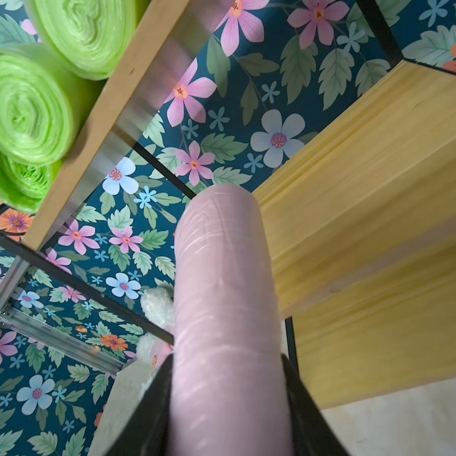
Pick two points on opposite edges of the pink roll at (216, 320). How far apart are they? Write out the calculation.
Actual size ≈ 3.7 cm
Opposite edges: (175, 320), (280, 320)
Apparent size = 280 - 175 = 105 px
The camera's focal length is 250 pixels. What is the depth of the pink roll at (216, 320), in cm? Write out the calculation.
Depth = focal length × actual size / apparent size = 250 × 3.7 / 105 = 8.8 cm
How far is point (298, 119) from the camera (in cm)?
38.9
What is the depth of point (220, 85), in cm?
37.2
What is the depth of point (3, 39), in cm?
35.5
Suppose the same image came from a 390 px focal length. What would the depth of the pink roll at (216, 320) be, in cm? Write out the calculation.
Depth = focal length × actual size / apparent size = 390 × 3.7 / 105 = 13.7 cm
